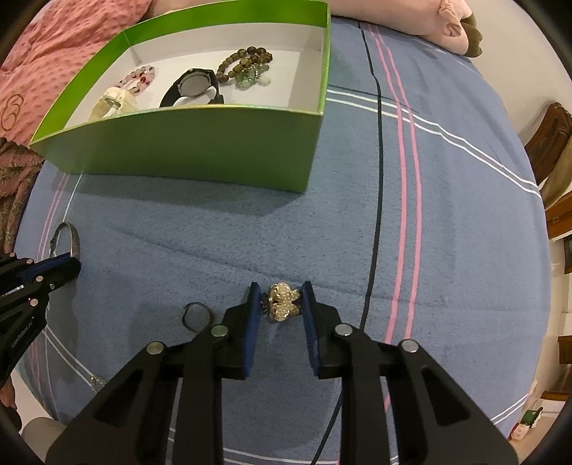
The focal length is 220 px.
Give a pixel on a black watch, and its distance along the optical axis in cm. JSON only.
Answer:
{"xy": [195, 85], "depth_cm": 15.9}

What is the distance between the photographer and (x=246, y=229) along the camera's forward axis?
141 millimetres

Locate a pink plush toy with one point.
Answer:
[429, 21]

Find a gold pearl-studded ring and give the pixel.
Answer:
(282, 300)

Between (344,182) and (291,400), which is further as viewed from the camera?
(344,182)

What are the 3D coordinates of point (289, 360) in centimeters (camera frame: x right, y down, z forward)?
(0.4, 7.7, 11.9)

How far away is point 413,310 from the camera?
0.126 metres

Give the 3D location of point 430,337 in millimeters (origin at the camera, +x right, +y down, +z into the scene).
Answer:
(107, 75, 120)

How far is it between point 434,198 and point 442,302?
0.083 metres

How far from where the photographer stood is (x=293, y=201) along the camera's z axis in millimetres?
146

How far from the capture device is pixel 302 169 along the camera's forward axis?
0.118m

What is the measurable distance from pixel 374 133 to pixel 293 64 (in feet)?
0.390

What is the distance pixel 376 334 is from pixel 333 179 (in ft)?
0.362

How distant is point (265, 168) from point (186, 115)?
0.055m

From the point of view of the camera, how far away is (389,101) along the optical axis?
0.576ft

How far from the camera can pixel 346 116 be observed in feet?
0.550

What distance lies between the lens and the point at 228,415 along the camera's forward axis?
0.107 metres

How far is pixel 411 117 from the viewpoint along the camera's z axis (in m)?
0.171

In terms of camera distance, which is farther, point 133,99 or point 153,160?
point 133,99

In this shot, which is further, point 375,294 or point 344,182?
point 344,182
